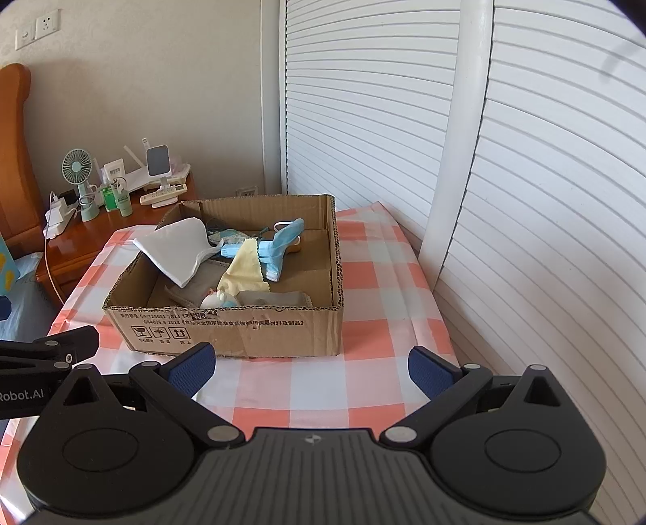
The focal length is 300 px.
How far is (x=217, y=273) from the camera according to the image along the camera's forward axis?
1.180 ft

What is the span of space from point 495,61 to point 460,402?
0.35 metres

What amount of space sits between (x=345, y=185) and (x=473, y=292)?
420 millimetres

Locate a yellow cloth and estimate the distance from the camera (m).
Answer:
(246,267), 0.360 m

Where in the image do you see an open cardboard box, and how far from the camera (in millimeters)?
(242,327), 269 millimeters

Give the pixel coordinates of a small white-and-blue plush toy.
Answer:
(218, 300)

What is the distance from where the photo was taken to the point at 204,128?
0.87 meters

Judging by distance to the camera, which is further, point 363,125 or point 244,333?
point 363,125

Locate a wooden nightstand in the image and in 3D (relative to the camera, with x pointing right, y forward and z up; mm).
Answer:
[77,238], at (-610, 595, 96)

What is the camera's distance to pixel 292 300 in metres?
0.33

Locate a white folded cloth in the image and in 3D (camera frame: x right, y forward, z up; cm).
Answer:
(178, 250), at (-17.4, 35.8, 3.2)

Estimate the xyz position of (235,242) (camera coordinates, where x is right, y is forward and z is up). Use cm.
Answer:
(-10.9, 40.9, 4.7)

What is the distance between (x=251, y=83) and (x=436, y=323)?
0.92 metres

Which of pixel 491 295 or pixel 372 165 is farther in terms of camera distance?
pixel 372 165

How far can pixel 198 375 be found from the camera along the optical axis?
119 mm

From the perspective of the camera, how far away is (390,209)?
558 millimetres

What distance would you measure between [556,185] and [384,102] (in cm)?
35.3

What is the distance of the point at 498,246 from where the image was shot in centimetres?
31.3

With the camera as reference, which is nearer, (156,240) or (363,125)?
(156,240)

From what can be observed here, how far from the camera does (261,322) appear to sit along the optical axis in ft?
0.87

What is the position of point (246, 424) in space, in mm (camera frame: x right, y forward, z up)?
(-63, 251, -138)

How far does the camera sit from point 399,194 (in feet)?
1.70

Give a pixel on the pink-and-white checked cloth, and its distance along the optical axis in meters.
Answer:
[384, 291], 0.384 meters
